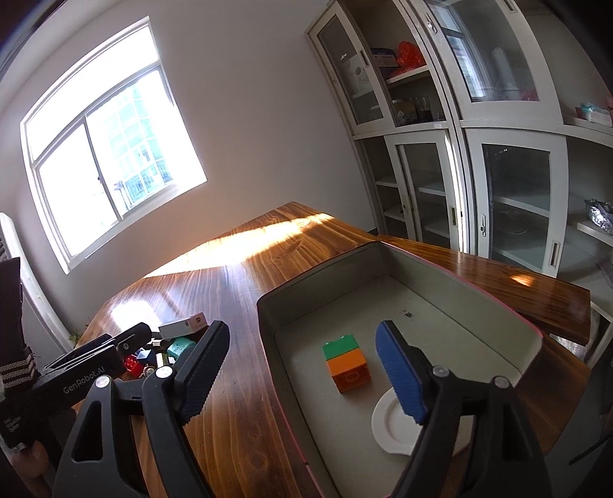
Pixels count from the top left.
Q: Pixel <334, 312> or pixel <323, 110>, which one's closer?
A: Looks like pixel <334, 312>.
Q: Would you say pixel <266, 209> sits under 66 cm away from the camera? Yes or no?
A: No
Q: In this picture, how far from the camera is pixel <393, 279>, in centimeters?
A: 29.5 cm or so.
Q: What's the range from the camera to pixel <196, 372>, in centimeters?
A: It's 7.2 cm away.
